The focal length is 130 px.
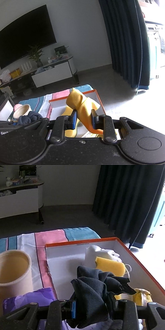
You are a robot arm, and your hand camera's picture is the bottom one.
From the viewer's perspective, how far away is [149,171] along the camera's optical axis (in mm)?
775

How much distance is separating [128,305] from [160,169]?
0.99 metres

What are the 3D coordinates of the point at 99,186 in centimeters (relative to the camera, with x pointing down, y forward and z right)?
(-74.2, 146.3, 18.7)

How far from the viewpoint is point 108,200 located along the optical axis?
4.588 feet

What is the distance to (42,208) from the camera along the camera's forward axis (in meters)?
1.62

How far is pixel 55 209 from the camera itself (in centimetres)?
162.0

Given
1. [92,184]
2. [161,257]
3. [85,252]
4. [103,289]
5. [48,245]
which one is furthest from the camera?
[92,184]

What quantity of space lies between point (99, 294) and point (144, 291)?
18.0 centimetres

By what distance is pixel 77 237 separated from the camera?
0.48 metres

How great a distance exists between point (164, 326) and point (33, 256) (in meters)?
0.37

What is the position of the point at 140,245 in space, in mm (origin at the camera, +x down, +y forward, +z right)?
(-28, 1094, 509)

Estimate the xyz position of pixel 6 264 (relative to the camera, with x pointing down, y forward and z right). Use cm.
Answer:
(2.8, 22.5, -14.9)

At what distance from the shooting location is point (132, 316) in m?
0.07

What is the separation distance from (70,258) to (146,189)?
850mm

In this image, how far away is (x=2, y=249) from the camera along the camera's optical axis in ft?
1.27

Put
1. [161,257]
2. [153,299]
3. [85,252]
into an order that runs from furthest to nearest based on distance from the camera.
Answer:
[161,257], [85,252], [153,299]

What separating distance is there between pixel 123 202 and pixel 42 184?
31.36 inches

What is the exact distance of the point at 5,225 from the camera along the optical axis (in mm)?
1260

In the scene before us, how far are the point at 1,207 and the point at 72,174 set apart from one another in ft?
2.98

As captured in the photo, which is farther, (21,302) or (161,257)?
(161,257)

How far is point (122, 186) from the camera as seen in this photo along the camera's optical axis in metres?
1.08

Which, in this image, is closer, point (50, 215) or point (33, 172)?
point (33, 172)

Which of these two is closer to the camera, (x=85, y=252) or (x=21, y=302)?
(x=21, y=302)
